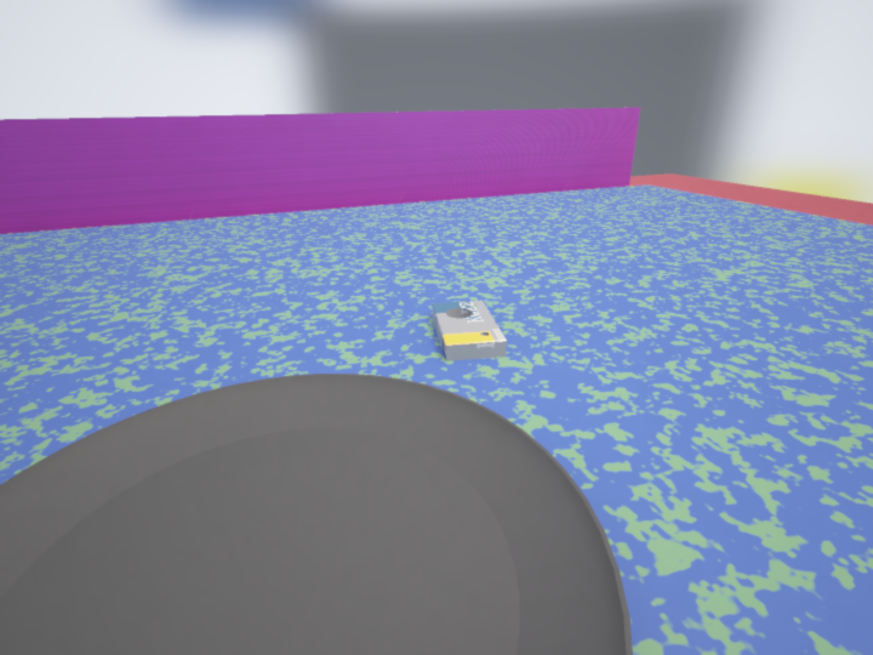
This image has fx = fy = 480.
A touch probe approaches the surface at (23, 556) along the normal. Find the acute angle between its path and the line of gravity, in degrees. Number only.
20
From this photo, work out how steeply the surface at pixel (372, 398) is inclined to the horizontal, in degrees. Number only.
27
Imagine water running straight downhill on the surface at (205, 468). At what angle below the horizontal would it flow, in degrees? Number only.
0
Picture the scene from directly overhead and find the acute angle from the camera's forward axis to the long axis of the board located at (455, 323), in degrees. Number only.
7
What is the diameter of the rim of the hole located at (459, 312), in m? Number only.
0.017
